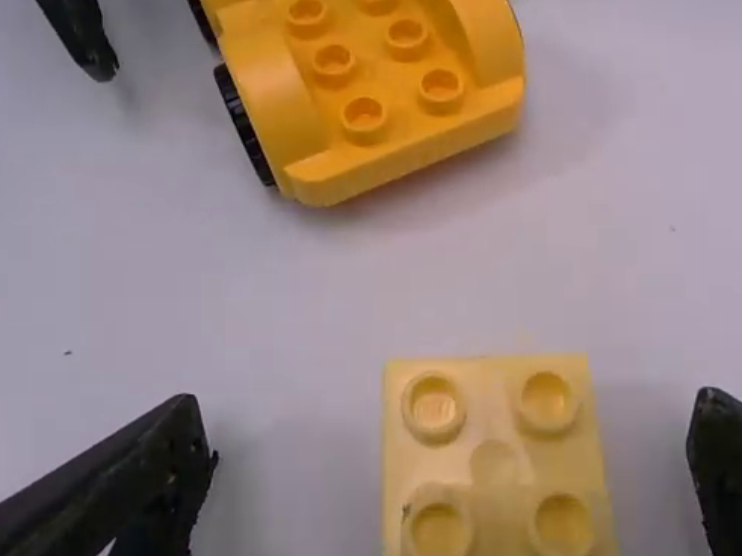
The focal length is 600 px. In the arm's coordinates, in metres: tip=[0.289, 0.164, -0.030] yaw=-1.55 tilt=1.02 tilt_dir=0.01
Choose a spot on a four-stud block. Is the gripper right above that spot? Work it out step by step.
Four-stud block: at (500, 475)
Spot straight below the gripper: (448, 425)
Gap right in the picture ≈ 0.008 m
Gap up in the picture ≈ -0.009 m
Picture right, in the arm's axes = (cos(yaw), sin(yaw)) = (cos(-1.55), sin(-1.55)) = (0.021, -1.000)
Picture up, in the arm's axes = (-sin(yaw), cos(yaw)) = (1.000, 0.021)
Move = gap right * picture right + gap up * picture up = 0.008 * (0.021, -1.000) + (-0.009) * (1.000, 0.021) = (-0.009, -0.008) m
New position = tip + move = (0.289, 0.164) + (-0.009, -0.008) = (0.280, 0.156) m
Length of the move = sqrt((-0.009)^2 + (-0.008)^2) = 0.012 m
Lined up (within 0.02 m)? 0.012 < 0.02, so yes
